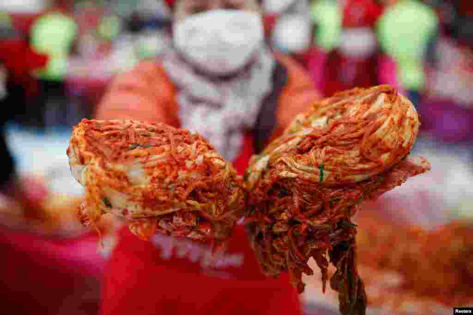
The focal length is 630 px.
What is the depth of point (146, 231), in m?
0.925
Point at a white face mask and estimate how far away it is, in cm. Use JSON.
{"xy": [219, 39], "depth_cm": 118.9}
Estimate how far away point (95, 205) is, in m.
0.890
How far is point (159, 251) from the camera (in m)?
1.261
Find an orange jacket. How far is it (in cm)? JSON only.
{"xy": [163, 104], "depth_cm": 121.8}
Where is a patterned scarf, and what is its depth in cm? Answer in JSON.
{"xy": [221, 100], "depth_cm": 122.8}
